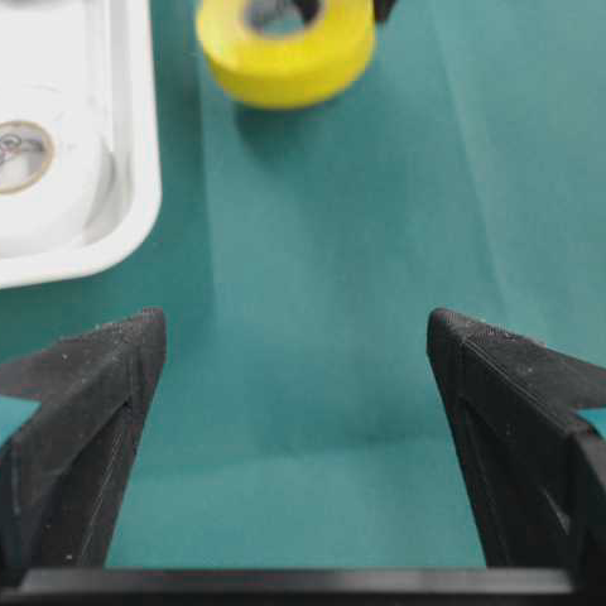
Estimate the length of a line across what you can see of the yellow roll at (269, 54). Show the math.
True size ≈ 6.1 cm
Endpoints: (205, 54), (371, 54)
Size in pixels = 371 - 205 = 166 px
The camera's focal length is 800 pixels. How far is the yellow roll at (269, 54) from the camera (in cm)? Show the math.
Distance = focal length * true size / size in pixels = 800 * 6.1 / 166 = 29.4 cm
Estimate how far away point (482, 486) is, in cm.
12.8
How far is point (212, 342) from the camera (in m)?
0.29
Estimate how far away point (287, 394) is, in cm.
28.2
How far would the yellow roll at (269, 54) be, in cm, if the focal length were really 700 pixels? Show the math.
Distance = focal length * true size / size in pixels = 700 * 6.1 / 166 = 25.7 cm
